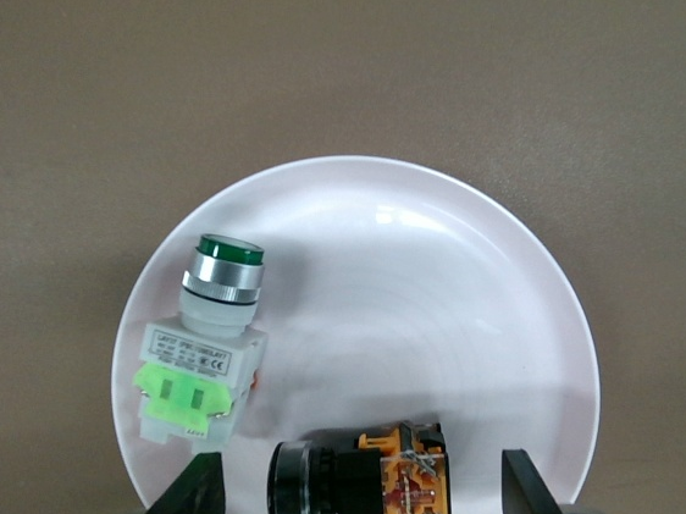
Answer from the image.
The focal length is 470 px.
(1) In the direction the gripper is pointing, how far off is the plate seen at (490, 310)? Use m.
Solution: about 0.028 m
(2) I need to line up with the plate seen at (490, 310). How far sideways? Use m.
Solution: 0.049 m right
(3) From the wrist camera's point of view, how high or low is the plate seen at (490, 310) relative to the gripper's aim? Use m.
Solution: 0.048 m up
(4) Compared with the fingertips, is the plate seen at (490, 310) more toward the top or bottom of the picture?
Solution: top
